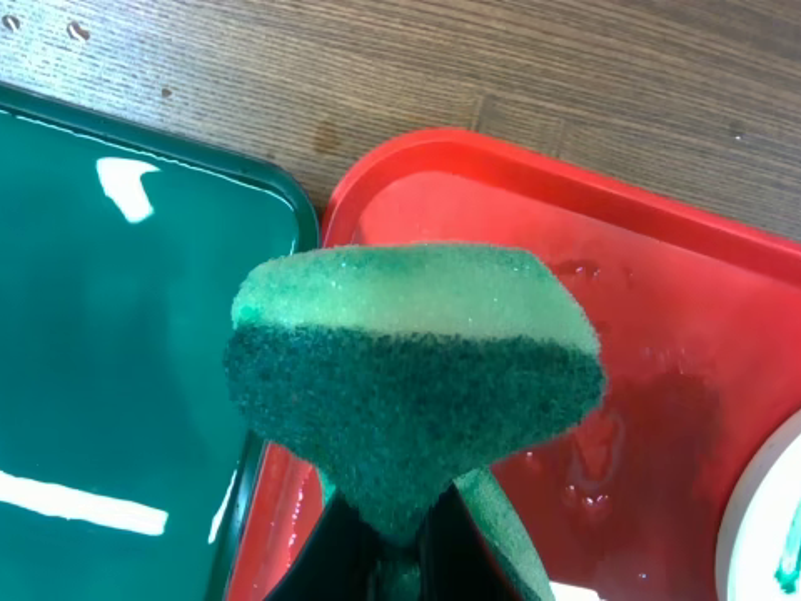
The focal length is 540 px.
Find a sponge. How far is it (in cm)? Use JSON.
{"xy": [411, 361], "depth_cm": 6.6}
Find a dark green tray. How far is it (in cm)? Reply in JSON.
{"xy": [52, 289], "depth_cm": 20.2}
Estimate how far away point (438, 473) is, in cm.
7.1
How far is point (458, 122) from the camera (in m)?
0.22
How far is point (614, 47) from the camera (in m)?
0.22
